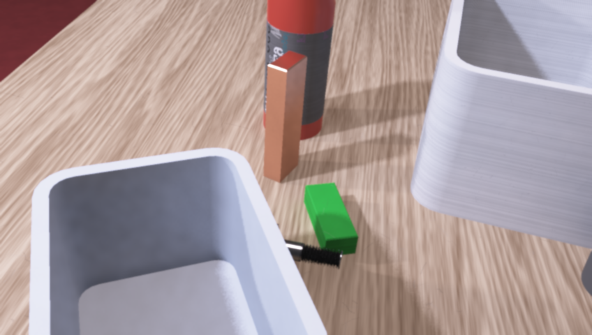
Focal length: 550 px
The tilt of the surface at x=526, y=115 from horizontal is 90 deg.
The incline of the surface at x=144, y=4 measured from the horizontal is 0 deg.
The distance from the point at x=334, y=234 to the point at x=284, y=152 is 79 mm.
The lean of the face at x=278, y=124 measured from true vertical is 0 deg.
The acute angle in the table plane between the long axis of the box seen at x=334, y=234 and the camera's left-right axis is 77 deg.
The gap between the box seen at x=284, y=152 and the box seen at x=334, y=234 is 26 mm.
